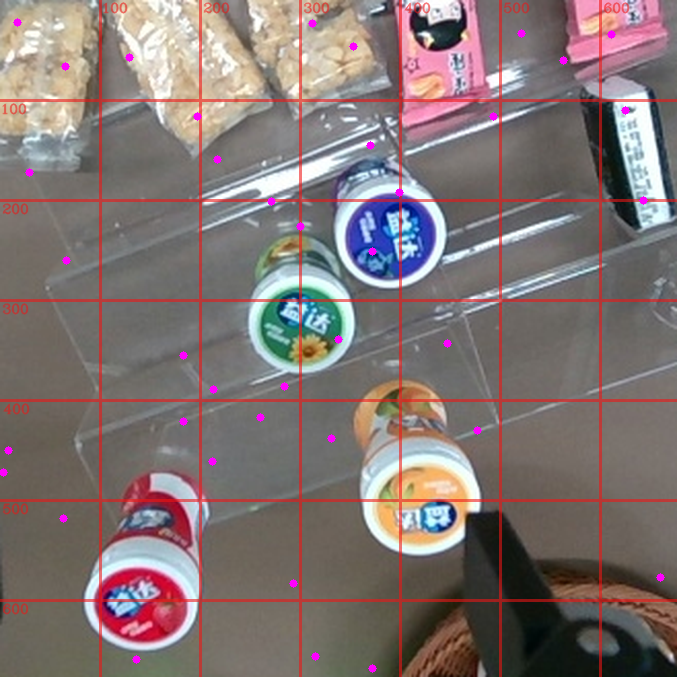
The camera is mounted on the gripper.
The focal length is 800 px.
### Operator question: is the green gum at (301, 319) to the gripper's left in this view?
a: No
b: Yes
a

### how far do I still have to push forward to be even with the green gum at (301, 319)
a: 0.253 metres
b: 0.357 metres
a

